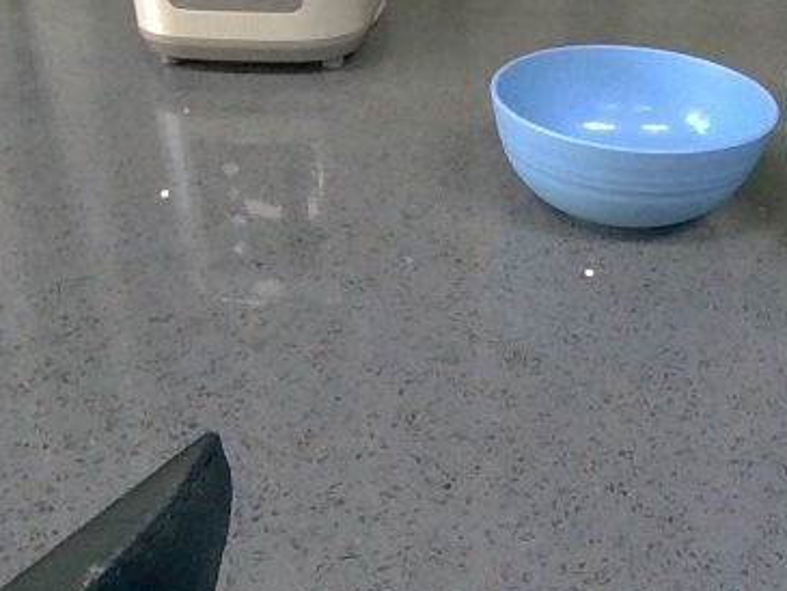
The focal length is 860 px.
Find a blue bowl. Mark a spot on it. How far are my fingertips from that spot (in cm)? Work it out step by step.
Where the fingertips would meet: pixel (575, 468), depth ≈ 10.2 cm
Blue bowl: pixel (656, 160), depth ≈ 35.5 cm
Ahead = object depth - fingertip depth = 35.5 - 10.2 = 25.3 cm
Right of the fingertips ≈ 5.6 cm
Down from the fingertips ≈ -7.3 cm
Straight-line distance = √(ahead² + right² + down²) = √(25.3² + 5.6² + (-7.3)²) = 26.9 cm
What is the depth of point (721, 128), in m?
0.44
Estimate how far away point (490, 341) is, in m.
0.33
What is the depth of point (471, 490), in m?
0.27
